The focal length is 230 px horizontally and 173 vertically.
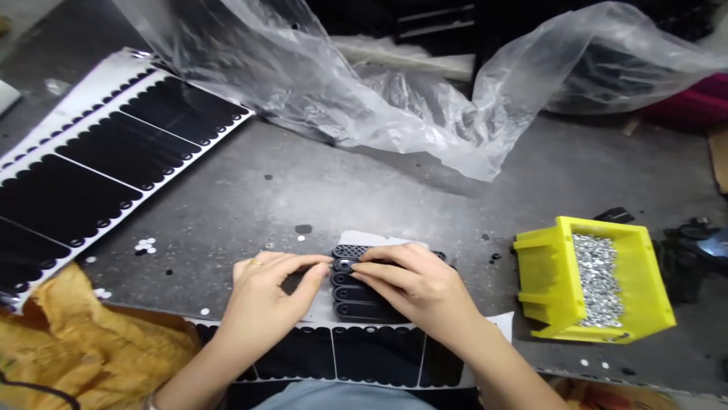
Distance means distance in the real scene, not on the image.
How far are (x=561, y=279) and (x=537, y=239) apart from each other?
2.66 inches

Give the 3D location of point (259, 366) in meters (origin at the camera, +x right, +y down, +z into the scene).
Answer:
(-0.140, 0.285, 0.266)

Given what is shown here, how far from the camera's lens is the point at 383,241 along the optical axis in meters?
0.305

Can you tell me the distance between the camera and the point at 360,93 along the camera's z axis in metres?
0.349

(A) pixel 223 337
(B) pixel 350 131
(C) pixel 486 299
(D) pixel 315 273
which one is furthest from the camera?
(B) pixel 350 131

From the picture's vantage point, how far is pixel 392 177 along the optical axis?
35.8 cm

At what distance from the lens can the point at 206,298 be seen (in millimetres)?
235

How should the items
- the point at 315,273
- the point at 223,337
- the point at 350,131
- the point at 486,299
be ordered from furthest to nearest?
the point at 350,131
the point at 486,299
the point at 315,273
the point at 223,337

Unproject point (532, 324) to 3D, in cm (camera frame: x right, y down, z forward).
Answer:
(22.0, 20.7, 29.8)

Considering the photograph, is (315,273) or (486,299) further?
(486,299)

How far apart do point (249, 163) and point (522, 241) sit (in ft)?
1.317

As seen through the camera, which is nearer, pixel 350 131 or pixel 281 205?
pixel 281 205

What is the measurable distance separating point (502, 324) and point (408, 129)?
32.4 centimetres

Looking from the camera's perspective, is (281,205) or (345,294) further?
(281,205)

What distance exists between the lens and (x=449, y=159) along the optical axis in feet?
1.058

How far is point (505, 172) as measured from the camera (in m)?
0.415

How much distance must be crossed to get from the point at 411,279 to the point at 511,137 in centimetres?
37.5

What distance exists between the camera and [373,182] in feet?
1.141

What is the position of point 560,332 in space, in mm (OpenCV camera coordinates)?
(216, 186, 252)

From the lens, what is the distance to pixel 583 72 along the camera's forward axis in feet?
1.412

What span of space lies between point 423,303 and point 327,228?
16.6 cm

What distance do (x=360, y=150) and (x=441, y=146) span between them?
0.117 m

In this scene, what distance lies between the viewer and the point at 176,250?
252 millimetres
